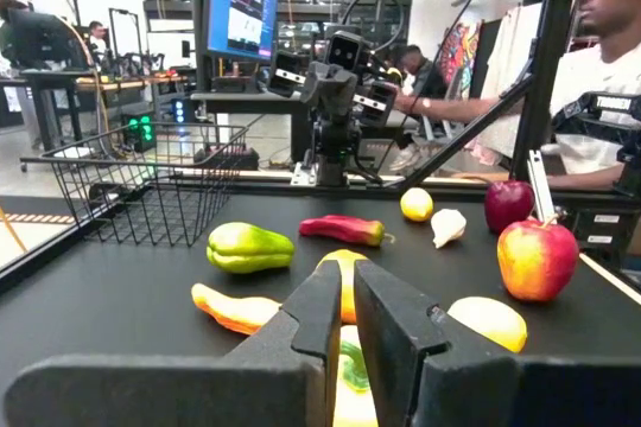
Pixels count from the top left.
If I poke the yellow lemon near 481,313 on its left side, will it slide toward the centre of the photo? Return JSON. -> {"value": "no"}
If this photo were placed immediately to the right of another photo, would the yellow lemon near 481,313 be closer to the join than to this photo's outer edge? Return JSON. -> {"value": "no"}
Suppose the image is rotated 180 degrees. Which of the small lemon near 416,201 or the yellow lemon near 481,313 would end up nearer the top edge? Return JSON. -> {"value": "the yellow lemon"}
